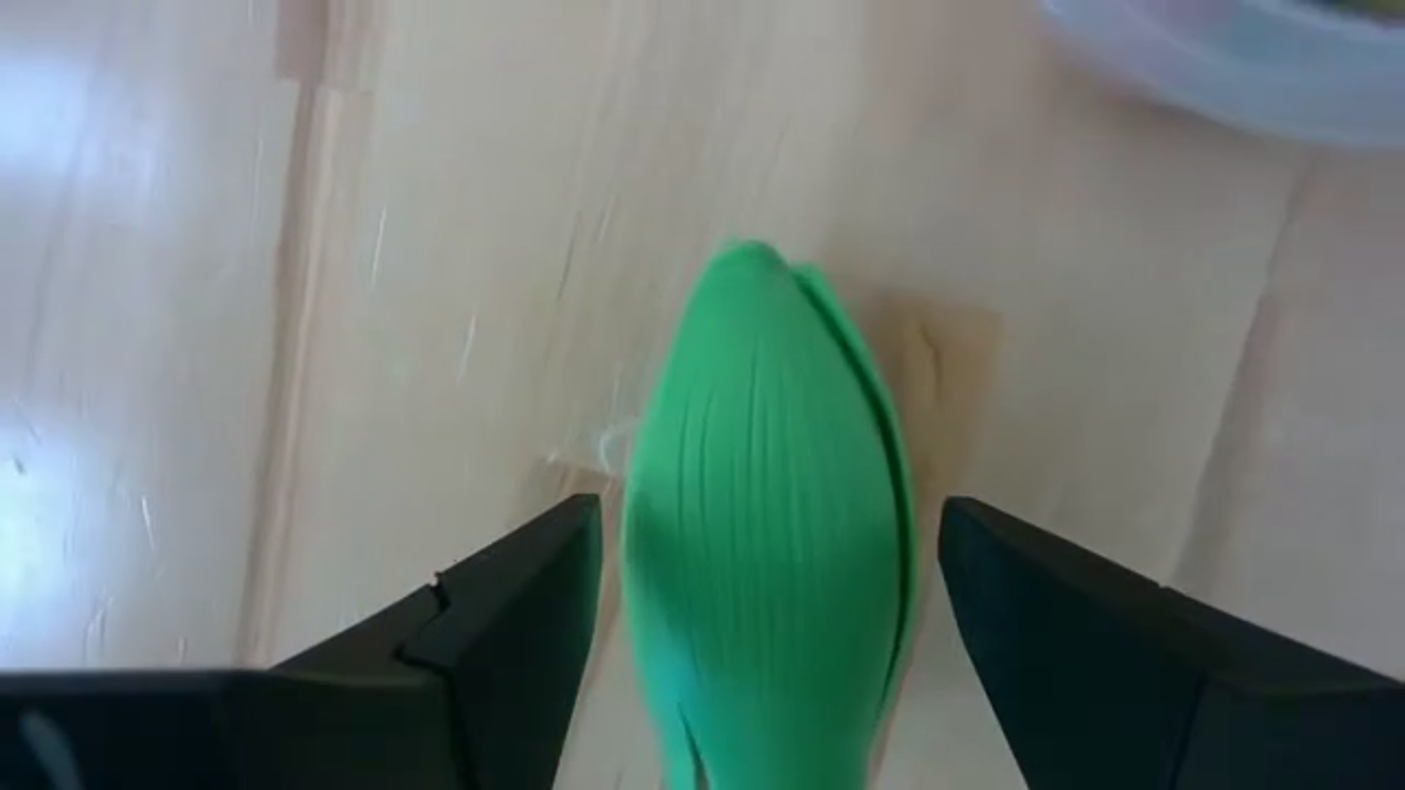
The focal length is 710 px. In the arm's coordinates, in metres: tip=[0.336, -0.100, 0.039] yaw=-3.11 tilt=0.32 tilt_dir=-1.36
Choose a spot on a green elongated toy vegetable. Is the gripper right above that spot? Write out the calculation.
Green elongated toy vegetable: pixel (769, 492)
Where the gripper would land: (774, 526)
Gap right in the picture ~ -0.001 m
Gap up in the picture ~ 0.005 m
Picture right, in the arm's axes = (cos(yaw), sin(yaw)) = (cos(-3.11), sin(-3.11)) = (-1.000, -0.032)
Picture up, in the arm's axes = (-sin(yaw), cos(yaw)) = (0.032, -1.000)
Move = gap right * picture right + gap up * picture up = -0.001 * (-1.000, -0.032) + 0.005 * (0.032, -1.000) = (0.001, -0.005) m
Goal = tip + move = (0.336, -0.100) + (0.001, -0.005) = (0.337, -0.105) m
Distance to move = sqrt(0.001**2 + (-0.005)**2) = 0.005 m
Lined up (within 0.02 m)? 0.005 < 0.02, so yes
